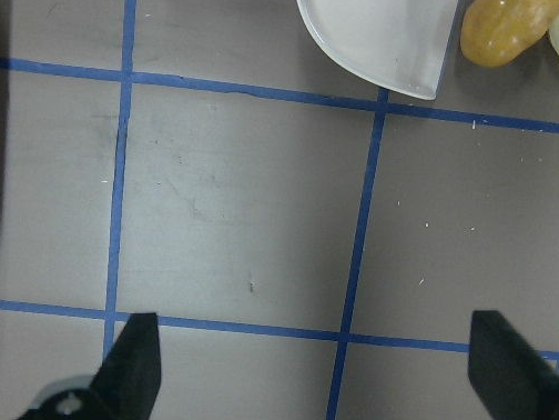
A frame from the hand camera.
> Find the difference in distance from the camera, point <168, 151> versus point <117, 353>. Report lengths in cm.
about 36.6 centimetres
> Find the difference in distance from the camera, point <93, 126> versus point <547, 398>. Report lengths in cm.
about 36.9 centimetres
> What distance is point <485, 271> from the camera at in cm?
about 53.3 centimetres
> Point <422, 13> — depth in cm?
about 46.7 centimetres
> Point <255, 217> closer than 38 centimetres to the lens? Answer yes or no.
no
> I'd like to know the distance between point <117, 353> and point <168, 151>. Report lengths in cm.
about 38.3 centimetres
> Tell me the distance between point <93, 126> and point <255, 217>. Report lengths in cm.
about 17.4 centimetres
